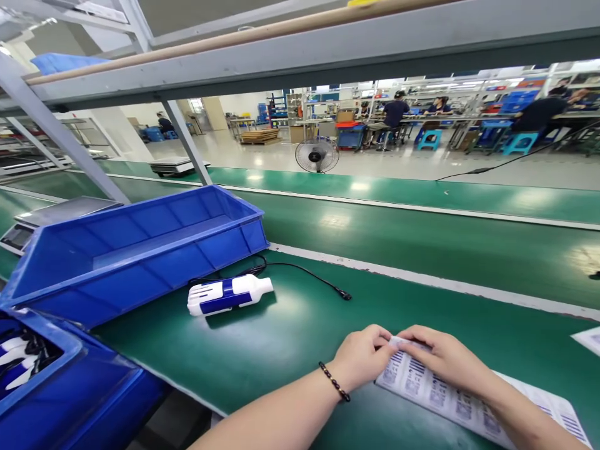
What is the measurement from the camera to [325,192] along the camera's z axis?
4799 millimetres

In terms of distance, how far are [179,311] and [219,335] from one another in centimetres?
14.3

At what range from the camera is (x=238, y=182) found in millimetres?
5704

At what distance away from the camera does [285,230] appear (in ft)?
4.219

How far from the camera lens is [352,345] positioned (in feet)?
1.007

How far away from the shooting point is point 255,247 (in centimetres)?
58.5

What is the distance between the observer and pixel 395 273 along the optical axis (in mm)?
513

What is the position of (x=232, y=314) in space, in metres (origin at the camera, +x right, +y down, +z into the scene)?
(-0.152, 0.268, 0.433)

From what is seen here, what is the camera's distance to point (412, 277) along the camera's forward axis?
50.0 cm

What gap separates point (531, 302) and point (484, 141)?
475.6 cm

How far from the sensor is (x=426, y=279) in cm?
49.2

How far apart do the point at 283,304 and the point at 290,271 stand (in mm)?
110

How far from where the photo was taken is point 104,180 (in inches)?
27.56

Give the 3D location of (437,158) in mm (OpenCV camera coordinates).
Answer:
(3319, -2152, 4813)

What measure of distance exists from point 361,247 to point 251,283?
2.456 feet

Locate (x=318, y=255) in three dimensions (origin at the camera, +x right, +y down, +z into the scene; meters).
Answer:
(0.056, 0.120, 0.576)
